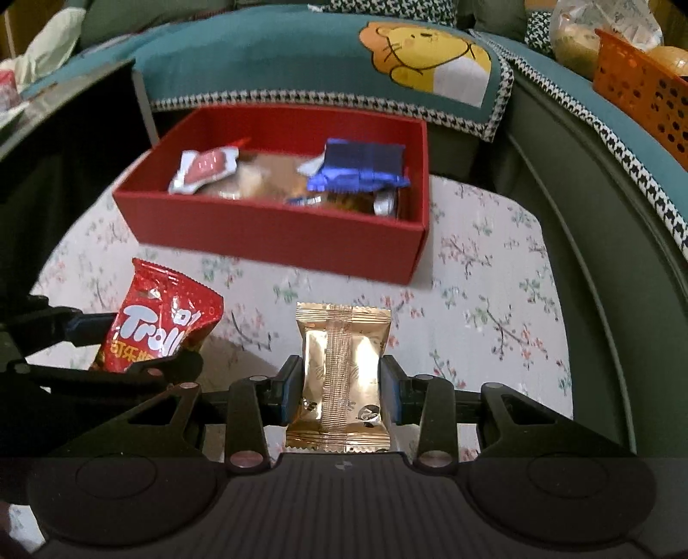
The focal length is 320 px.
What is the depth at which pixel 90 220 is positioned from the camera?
316mm

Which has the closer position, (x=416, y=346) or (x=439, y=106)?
(x=416, y=346)

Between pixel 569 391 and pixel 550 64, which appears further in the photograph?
pixel 550 64

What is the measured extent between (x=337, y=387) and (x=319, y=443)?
0.026 meters

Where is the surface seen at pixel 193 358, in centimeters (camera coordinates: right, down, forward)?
(-7.9, 3.7, 15.5)

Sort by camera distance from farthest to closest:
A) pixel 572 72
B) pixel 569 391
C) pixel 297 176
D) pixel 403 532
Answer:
1. pixel 572 72
2. pixel 297 176
3. pixel 569 391
4. pixel 403 532

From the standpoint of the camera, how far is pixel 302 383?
12.9cm

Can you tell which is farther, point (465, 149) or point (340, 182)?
point (465, 149)

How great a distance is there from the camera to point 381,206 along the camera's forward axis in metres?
0.241

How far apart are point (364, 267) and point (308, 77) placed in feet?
1.329

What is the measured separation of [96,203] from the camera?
33.5 cm

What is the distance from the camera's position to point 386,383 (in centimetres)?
11.6

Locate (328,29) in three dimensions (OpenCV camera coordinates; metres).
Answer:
(-0.023, -0.435, 0.408)

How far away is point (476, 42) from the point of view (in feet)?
1.386

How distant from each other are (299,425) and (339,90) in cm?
52.9

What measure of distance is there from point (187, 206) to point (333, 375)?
0.615 ft

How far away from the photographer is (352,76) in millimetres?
453

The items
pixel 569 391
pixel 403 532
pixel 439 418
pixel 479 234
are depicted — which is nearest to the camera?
pixel 403 532

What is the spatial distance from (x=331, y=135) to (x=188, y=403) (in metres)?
0.350

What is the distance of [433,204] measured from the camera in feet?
1.102

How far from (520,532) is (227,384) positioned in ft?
0.720

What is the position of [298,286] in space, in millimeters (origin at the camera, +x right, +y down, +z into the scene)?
(-37, -3, 268)

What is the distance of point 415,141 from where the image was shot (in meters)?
0.325
